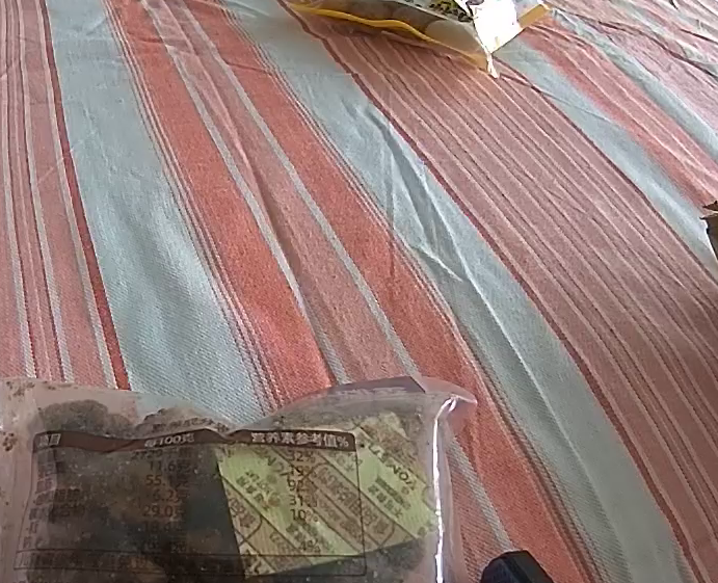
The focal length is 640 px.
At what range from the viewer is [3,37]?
0.778ft

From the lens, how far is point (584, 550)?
12.6 centimetres

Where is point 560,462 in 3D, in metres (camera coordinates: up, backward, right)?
(-0.037, -0.140, 0.048)

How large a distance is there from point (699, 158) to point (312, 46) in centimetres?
18.5

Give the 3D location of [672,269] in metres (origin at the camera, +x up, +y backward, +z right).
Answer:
(0.010, -0.202, 0.109)

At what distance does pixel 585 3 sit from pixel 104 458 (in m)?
0.427

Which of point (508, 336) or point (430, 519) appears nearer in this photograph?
point (430, 519)

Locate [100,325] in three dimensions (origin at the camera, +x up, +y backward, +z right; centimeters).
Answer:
(-0.7, -14.0, -6.0)

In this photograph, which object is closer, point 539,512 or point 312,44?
point 539,512

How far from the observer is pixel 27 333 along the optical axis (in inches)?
5.30

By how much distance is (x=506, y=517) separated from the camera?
128 millimetres

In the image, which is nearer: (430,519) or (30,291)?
(430,519)

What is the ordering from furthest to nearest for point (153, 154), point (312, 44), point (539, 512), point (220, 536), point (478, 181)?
point (312, 44) → point (478, 181) → point (153, 154) → point (539, 512) → point (220, 536)

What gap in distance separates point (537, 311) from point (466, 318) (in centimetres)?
2.3

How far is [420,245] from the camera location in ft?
0.593

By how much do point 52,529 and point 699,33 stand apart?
0.544 metres

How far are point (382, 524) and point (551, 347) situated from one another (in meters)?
0.082

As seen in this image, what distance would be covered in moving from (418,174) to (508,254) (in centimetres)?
4.0

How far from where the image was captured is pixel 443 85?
25.3cm

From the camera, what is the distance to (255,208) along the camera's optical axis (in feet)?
0.585

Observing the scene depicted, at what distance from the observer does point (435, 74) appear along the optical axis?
0.259 m

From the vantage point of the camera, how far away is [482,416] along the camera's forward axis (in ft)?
0.473

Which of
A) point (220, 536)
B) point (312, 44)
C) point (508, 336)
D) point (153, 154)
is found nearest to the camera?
point (220, 536)
